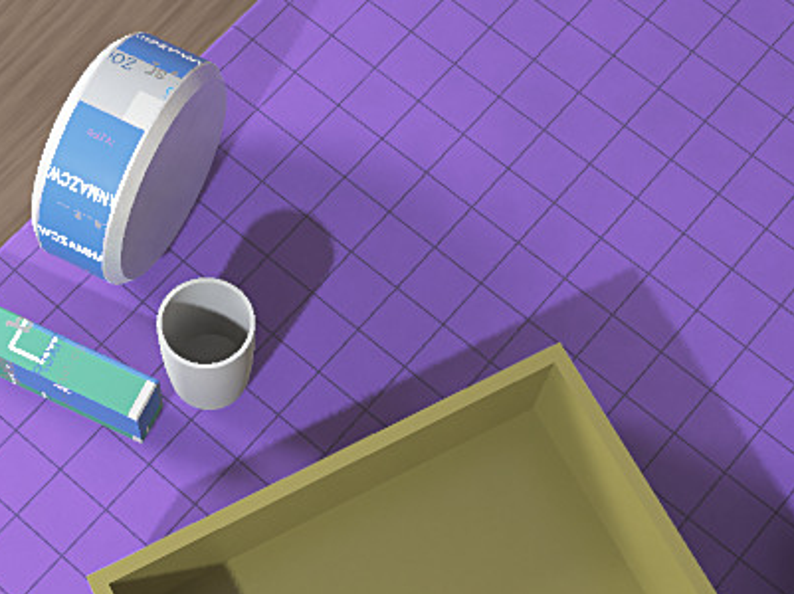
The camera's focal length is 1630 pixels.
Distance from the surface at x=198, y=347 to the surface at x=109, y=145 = 3.6 inches
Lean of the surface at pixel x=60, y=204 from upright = 32°
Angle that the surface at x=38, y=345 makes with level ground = 0°
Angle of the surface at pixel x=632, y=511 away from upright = 0°
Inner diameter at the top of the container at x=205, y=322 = 1.2 inches
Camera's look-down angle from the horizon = 66°
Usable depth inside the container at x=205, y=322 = 1.7 inches
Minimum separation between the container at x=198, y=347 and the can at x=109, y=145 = 0.8 inches
